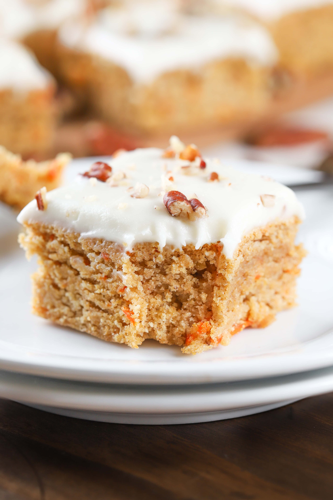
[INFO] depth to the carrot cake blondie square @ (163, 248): 8.1 inches
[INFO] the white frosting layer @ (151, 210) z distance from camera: 8.2 inches
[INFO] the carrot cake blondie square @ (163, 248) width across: 2.0 inches
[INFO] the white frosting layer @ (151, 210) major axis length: 2.7 inches
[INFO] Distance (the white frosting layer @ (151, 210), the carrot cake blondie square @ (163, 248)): 0.4 inches
